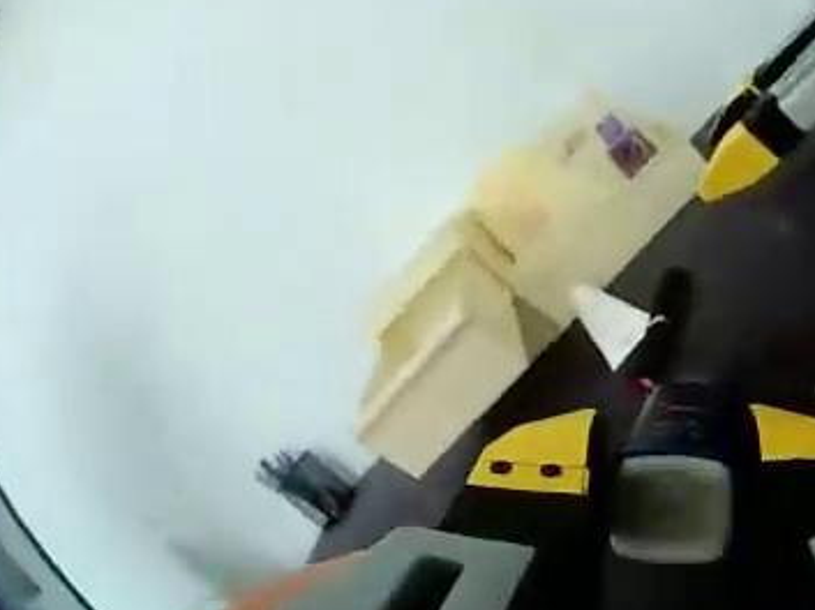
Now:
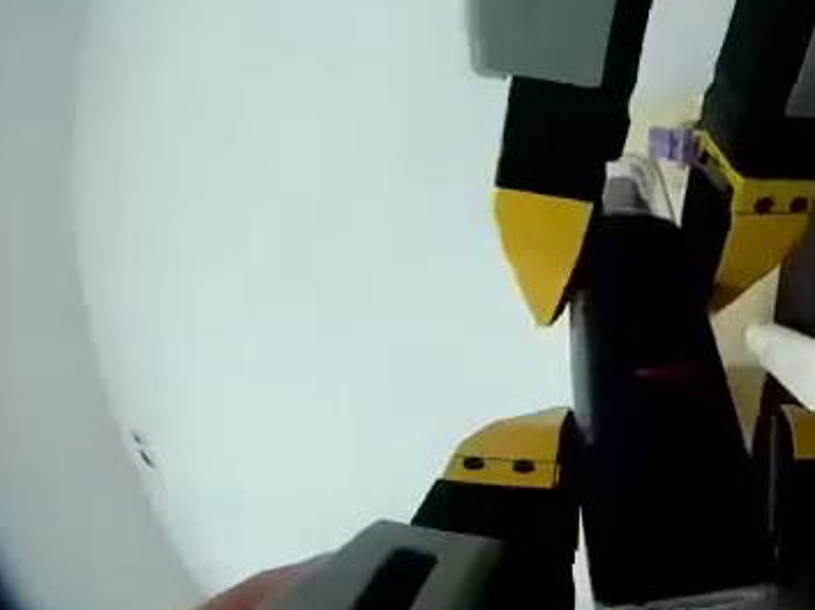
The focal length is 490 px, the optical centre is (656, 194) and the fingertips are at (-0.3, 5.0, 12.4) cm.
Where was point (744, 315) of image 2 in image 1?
[573, 276]
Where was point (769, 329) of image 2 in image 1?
[596, 292]
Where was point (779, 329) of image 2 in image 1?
[603, 294]
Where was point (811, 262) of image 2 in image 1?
[666, 254]
